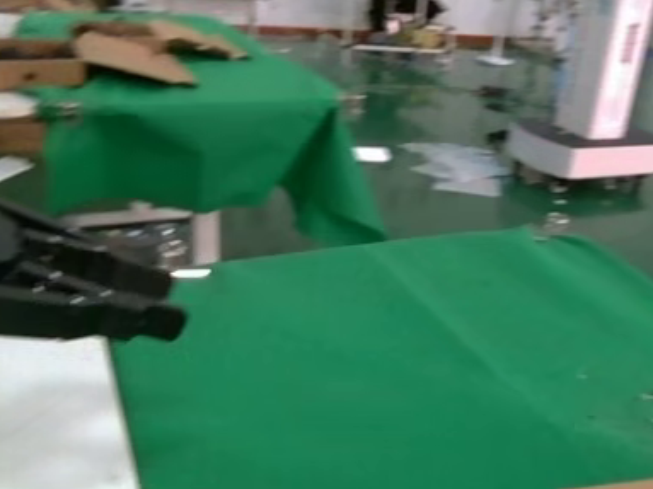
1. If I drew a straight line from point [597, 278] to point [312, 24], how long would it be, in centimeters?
I'd say 449.3 centimeters.
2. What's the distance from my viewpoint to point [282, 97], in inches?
52.2 inches from the camera.
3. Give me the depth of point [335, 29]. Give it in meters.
It's 4.962 meters away.
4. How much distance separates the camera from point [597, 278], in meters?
Roughly 0.760 meters.
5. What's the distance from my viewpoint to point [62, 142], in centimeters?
Approximately 122.8 centimeters.
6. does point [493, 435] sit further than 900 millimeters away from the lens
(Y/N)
N
